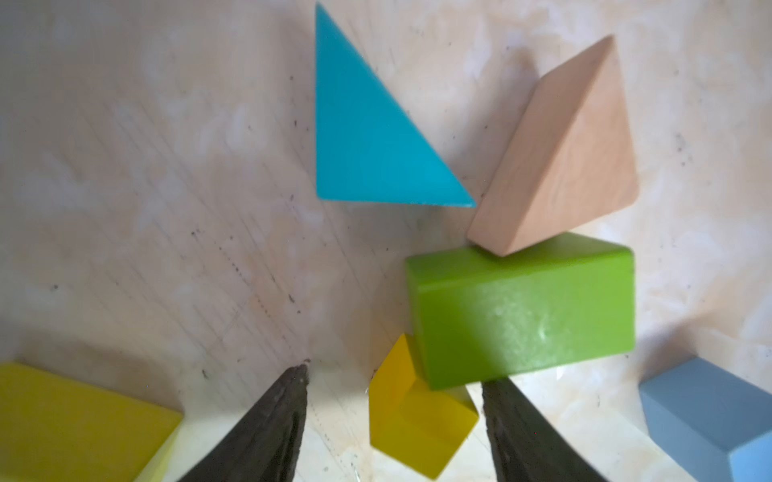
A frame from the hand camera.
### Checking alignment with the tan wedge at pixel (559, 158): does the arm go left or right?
right

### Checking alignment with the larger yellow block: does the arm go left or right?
left

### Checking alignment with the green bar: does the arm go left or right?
right

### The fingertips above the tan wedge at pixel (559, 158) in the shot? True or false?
false

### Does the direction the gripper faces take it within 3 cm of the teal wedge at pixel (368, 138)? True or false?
false

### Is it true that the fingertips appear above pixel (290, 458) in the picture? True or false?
true

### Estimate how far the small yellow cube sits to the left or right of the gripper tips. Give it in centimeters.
right by 0.8 cm

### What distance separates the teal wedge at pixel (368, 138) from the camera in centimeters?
about 6.1 cm

